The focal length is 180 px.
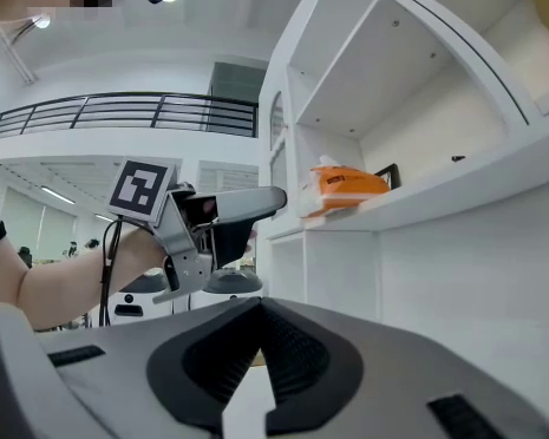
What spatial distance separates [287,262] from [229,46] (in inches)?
137.99

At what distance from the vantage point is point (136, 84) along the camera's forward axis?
201.4 centimetres

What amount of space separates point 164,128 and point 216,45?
5.995 ft

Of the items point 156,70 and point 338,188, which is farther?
point 156,70

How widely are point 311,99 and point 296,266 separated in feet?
1.77

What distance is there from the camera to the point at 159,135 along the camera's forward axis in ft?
5.97

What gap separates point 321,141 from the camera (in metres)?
0.49

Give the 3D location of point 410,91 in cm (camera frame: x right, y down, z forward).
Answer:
(34.8, -31.4, 32.3)

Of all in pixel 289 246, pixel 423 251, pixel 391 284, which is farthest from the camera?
pixel 289 246

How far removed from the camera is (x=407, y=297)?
369 millimetres

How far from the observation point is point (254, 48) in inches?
89.49

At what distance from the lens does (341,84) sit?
33.8 cm

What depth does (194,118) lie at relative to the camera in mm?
2178

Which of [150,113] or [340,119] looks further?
[150,113]

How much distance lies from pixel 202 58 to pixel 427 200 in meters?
3.79

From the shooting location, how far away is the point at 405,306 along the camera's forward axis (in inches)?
14.63

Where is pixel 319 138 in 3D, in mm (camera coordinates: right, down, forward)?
(135, -238, 490)

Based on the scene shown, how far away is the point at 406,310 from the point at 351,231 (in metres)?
0.25

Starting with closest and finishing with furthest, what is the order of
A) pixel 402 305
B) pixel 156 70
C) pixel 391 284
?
pixel 402 305 < pixel 391 284 < pixel 156 70

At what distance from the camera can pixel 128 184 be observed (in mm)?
138

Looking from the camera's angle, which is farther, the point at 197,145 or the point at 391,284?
the point at 197,145

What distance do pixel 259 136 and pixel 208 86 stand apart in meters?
1.46

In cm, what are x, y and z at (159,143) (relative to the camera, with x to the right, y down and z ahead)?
(-139.1, -91.6, 180.5)
